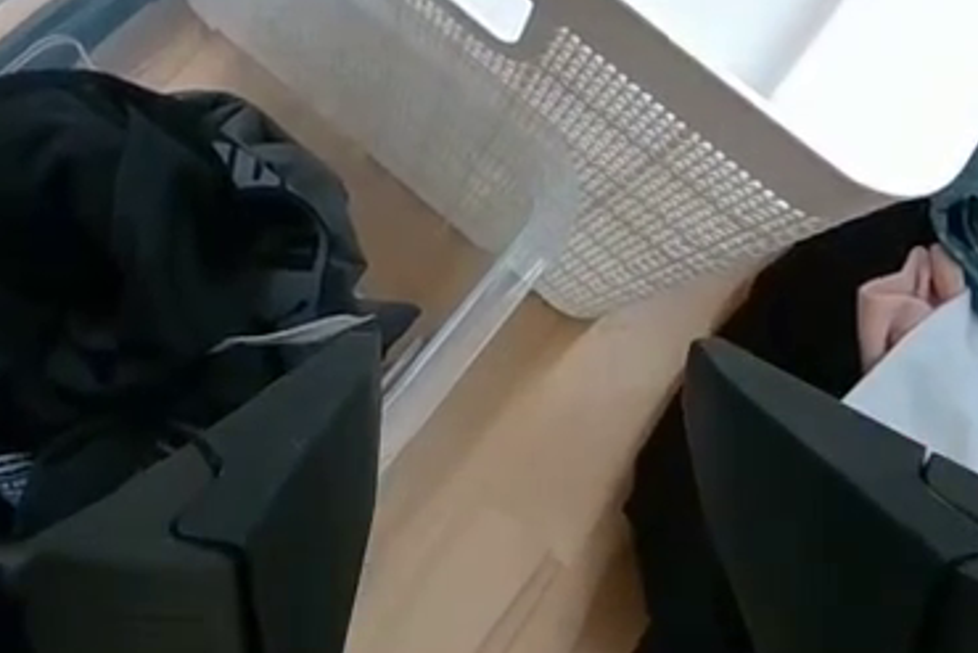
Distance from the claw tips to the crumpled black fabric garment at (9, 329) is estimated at 0.158 metres.
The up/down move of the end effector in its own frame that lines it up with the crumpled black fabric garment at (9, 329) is 0.036 metres down.
